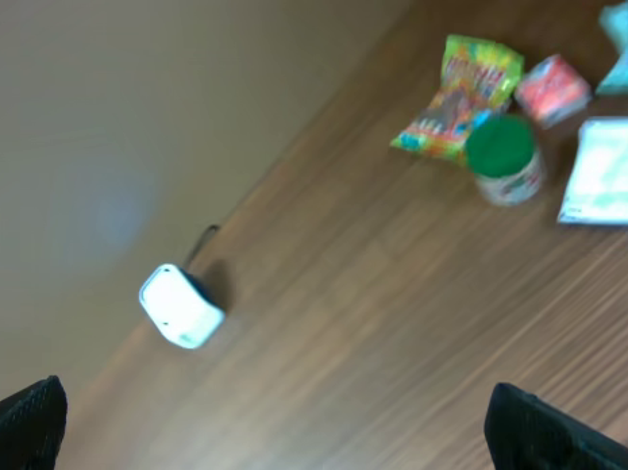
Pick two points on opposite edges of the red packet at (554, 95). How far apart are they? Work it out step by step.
Physical size ≈ 7.1 cm
Opposite edges: (530, 71), (571, 112)
Apparent size = √((571 - 530)² + (112 - 71)²) = 58 px
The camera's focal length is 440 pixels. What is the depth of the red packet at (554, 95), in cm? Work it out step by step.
Distance from the camera = focal length · physical size / apparent size = 440 · 7.1 / 58 = 53.9 cm
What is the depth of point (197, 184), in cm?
76.8
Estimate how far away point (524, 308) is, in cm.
45.9
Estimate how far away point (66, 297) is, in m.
0.783
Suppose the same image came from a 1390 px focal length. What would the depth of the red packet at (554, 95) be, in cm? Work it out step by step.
Distance from the camera = focal length · physical size / apparent size = 1390 · 7.1 / 58 = 170.2 cm
